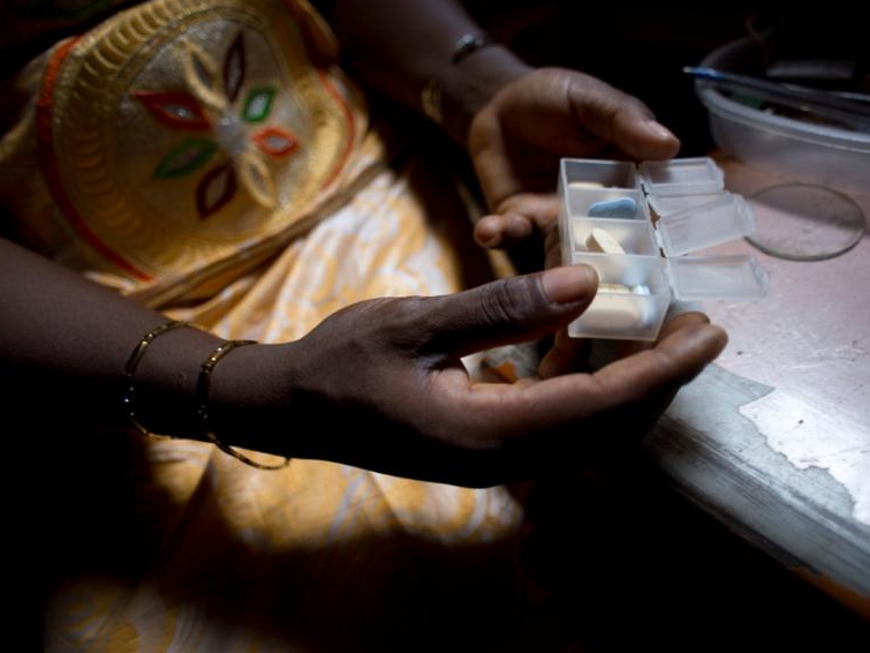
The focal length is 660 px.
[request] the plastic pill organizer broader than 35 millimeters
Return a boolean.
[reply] True
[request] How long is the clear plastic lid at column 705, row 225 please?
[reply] 36 millimeters
